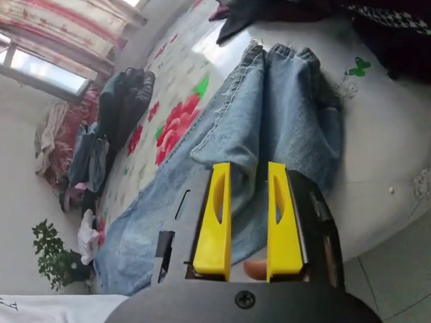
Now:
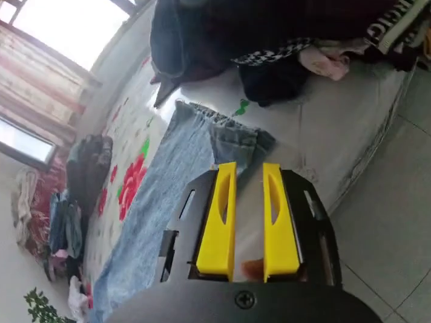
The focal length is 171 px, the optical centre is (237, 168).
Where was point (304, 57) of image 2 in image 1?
out of view
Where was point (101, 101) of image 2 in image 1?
[145, 36]
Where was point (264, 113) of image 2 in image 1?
[388, 85]
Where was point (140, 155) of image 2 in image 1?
[194, 94]
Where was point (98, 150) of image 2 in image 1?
[139, 84]
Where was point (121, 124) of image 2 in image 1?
[168, 61]
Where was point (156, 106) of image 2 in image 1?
[219, 42]
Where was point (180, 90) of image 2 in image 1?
[254, 29]
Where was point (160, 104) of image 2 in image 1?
[224, 42]
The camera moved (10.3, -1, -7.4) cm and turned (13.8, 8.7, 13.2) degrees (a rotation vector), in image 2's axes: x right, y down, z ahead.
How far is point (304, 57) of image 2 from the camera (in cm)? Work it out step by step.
Same point in image 1: out of view, so can't triangulate
Depth by eye ≈ 20.8 cm
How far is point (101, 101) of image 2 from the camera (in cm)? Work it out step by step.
Same point in image 1: (145, 36)
Lens distortion: too large to triangulate
Depth by eye ≈ 142.3 cm
